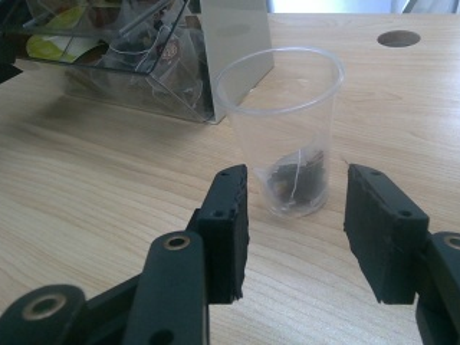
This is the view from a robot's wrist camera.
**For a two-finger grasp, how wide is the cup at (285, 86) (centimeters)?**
Maybe 5.4 cm.

